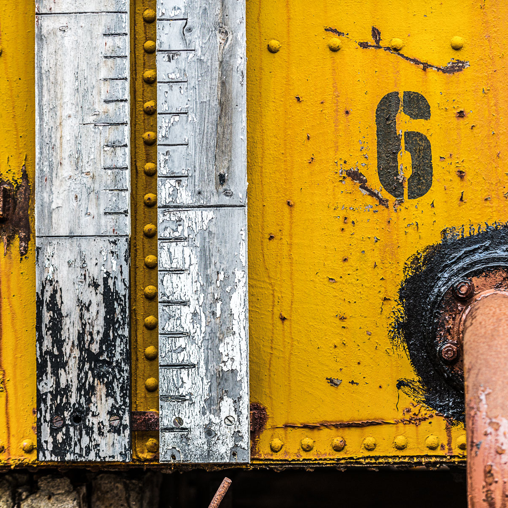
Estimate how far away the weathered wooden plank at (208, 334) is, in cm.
244.1
